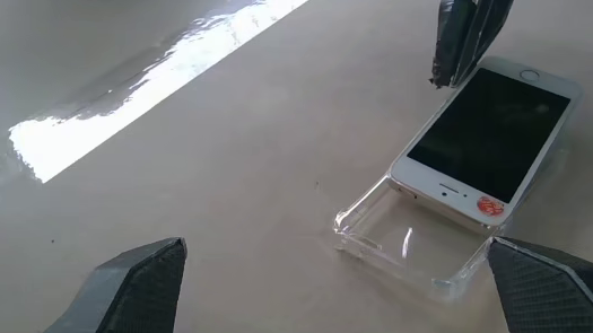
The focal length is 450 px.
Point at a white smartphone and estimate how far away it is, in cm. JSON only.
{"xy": [470, 164], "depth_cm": 20.1}
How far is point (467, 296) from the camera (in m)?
0.17
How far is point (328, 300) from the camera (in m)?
0.17
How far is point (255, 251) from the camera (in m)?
0.18
